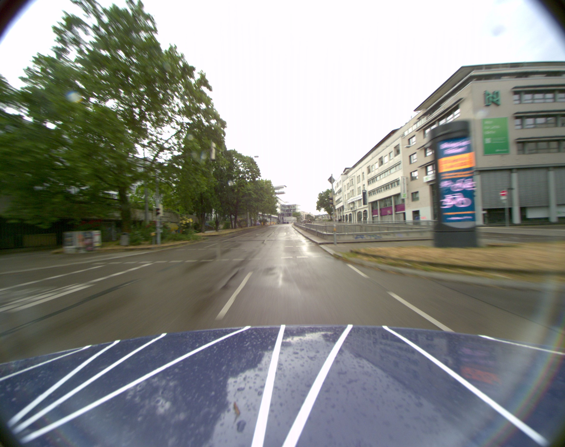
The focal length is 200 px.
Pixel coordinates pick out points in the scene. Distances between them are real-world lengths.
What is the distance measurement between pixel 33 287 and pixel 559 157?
44427mm

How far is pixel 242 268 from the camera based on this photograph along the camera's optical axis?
7496 mm

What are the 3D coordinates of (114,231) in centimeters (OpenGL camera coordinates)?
(-2082, -76, -2436)

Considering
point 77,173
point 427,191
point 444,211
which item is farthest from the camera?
point 427,191

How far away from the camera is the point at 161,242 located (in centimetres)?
1533

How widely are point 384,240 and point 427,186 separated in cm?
2507

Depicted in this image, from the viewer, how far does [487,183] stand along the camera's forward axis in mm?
23624

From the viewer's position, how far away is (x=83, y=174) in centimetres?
1005

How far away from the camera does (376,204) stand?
52542 mm

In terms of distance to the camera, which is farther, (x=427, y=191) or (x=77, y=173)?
(x=427, y=191)

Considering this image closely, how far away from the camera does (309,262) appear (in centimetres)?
820

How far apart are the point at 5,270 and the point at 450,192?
747 inches

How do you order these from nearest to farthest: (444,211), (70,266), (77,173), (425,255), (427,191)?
1. (425,255)
2. (444,211)
3. (70,266)
4. (77,173)
5. (427,191)

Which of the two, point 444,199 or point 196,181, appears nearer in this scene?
point 444,199

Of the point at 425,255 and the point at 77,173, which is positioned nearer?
the point at 425,255

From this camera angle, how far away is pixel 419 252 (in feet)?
25.3

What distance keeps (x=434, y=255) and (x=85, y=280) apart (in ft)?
39.1

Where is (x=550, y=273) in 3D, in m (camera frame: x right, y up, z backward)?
(6.42, -1.16, -4.78)

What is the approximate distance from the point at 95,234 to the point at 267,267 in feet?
43.3

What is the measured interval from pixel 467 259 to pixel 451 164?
12.7 feet

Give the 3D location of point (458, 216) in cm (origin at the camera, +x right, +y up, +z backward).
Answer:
(683, 36, -774)

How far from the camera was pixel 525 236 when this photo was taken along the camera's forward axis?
1530 cm

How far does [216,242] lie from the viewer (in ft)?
59.6
